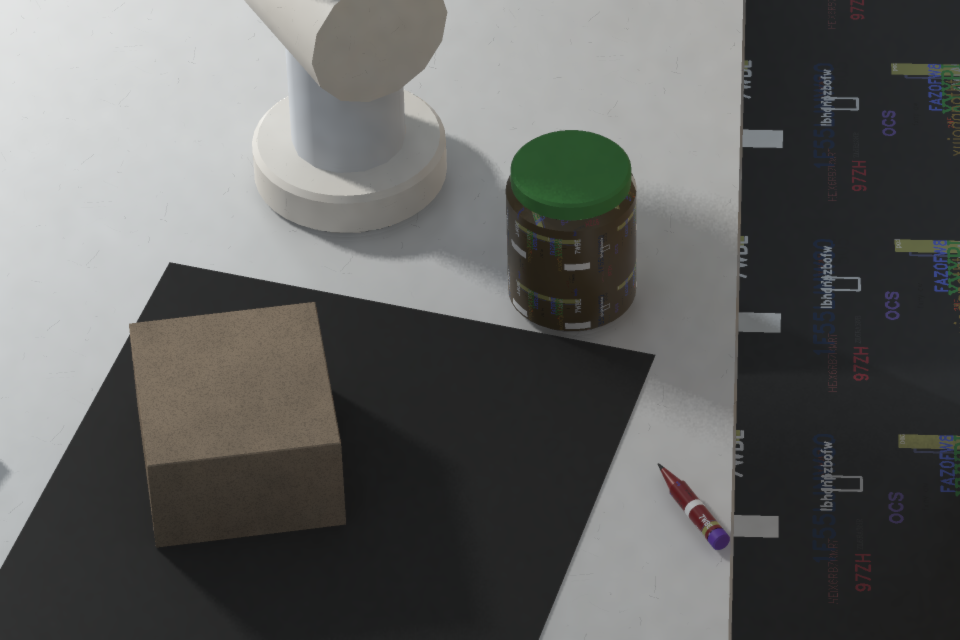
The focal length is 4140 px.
Is the jar at column 571, row 231 nearer than 200 cm to the camera or not? Write 1 for yes and 0 for no.

0

Can you measure the box at column 237, row 424 to the marker at column 695, row 510, in cm? No need to be exact. Reply in plain English.

The segment joining the box at column 237, row 424 and the marker at column 695, row 510 has a length of 31 cm.

Is it more than 100 cm from the camera to the marker at column 695, row 510? Write 1 for yes and 0 for no.

1

Ranking pixel column 754, row 400 and the box at column 237, row 424 by distance from the camera, which comes out farther? Reply in plain English.

Between pixel column 754, row 400 and the box at column 237, row 424, the greater distance from the camera belongs to pixel column 754, row 400.

From the camera's point of view, is pixel column 226, row 357 more than 200 cm away? Write 1 for yes and 0 for no.

1

What is the direct line distance between the jar at column 571, row 231 and pixel column 294, row 131, in cm? No need to be exact. Reply in plain English.

A straight line from the jar at column 571, row 231 to pixel column 294, row 131 would be 26 cm long.

Find the distance between pixel column 311, row 210 and the camera. Give it in cm. No need to be exact. Reply in plain English.

From the lens, pixel column 311, row 210 is about 295 cm away.

